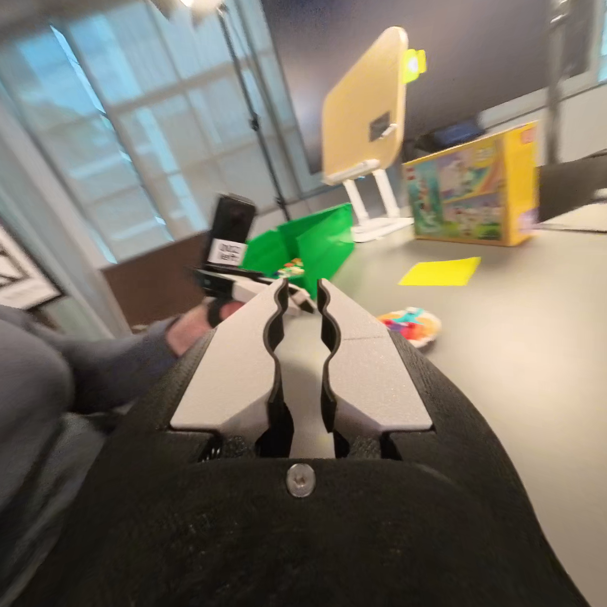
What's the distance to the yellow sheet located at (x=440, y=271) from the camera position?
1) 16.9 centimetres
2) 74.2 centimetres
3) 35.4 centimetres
3) 35.4 centimetres
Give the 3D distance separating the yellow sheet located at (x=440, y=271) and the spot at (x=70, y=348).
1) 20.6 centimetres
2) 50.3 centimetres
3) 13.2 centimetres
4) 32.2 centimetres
2) 50.3 centimetres
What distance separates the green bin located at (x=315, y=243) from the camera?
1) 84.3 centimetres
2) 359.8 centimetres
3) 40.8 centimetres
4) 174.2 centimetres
3) 40.8 centimetres
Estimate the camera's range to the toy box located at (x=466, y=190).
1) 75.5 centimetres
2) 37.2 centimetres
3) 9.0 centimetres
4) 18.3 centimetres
2) 37.2 centimetres
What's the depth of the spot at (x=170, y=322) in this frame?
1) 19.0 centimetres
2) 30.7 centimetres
2) 30.7 centimetres
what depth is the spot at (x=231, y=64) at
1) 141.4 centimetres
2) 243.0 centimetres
2) 243.0 centimetres
